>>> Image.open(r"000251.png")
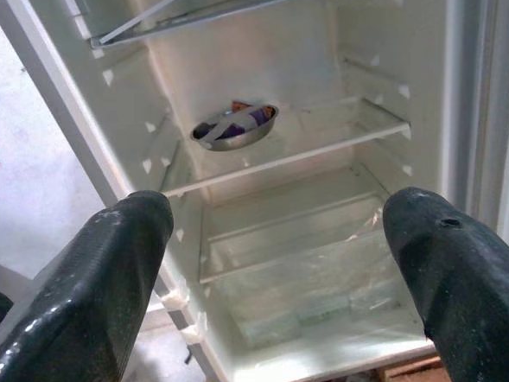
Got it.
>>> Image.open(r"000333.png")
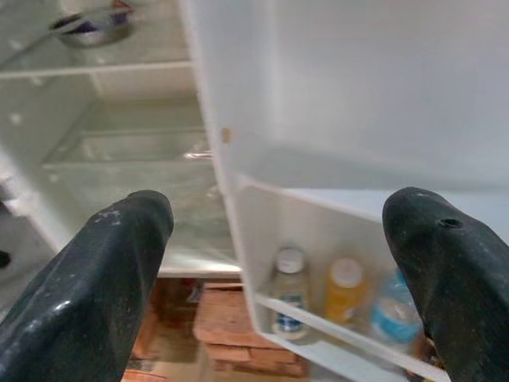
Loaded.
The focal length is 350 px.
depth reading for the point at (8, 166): 583 millimetres.
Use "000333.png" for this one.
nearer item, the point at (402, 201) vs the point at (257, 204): The point at (402, 201).
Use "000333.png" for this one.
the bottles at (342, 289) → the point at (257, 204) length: 177 millimetres.
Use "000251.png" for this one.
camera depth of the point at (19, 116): 782 millimetres.
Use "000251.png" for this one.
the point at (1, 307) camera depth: 725 millimetres.
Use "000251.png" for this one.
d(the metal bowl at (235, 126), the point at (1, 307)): 614 millimetres.
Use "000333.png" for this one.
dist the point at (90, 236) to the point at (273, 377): 864 millimetres.
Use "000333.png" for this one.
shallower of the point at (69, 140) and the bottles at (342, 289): The bottles at (342, 289).
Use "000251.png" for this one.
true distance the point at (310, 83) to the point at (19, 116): 642 millimetres.
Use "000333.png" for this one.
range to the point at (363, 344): 475 millimetres.
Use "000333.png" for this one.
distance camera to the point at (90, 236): 69 millimetres.
